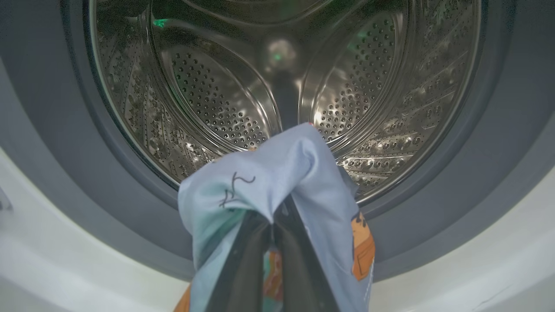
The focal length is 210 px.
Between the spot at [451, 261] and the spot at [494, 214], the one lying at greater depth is the spot at [451, 261].
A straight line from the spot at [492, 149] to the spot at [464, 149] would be 2.2 cm long.
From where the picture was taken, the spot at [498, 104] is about 13.4 cm away.
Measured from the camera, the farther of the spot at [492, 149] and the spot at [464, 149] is the spot at [464, 149].
